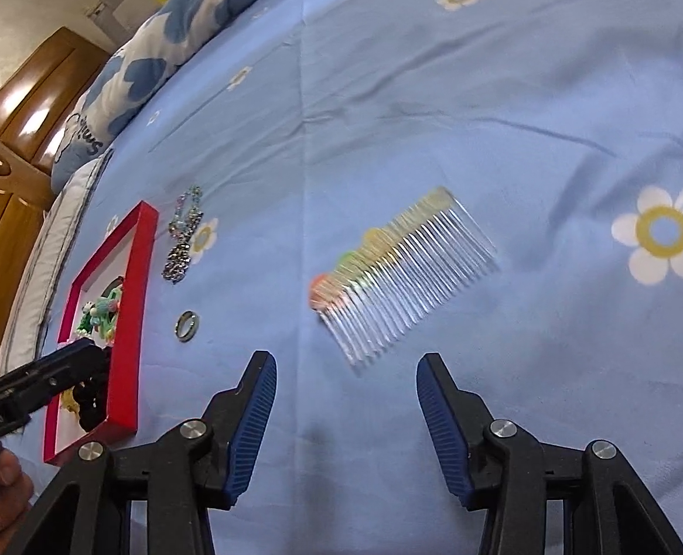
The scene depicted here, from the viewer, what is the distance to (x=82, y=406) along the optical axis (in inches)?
10.75

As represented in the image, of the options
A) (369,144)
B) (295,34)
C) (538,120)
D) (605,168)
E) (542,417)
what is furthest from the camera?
(295,34)

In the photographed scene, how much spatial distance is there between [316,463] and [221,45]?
808 millimetres

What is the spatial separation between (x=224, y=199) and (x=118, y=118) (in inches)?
32.59

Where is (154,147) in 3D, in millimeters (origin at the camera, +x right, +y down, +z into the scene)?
(-334, -231, 554)

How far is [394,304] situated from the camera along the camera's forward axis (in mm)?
162

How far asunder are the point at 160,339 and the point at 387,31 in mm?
352

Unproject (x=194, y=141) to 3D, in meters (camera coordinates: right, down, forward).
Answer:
(-0.200, -0.183, 0.437)

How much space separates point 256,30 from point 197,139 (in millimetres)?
302

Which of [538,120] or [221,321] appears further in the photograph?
[221,321]

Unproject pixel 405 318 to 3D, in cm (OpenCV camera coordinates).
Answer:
(2.8, 1.8, 15.6)

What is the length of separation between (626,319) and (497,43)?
21.4 centimetres

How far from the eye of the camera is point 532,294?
0.127 metres

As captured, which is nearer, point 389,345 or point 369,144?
point 389,345

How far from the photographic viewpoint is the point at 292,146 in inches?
11.30

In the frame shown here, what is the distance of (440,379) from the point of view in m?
0.101

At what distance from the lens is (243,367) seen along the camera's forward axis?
0.199 metres

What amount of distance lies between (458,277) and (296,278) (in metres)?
0.097

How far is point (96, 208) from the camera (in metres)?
0.652

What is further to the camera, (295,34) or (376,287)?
(295,34)

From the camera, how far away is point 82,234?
64.9 cm

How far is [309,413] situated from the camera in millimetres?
160

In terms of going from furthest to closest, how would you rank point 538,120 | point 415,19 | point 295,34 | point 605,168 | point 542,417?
point 295,34
point 415,19
point 538,120
point 605,168
point 542,417
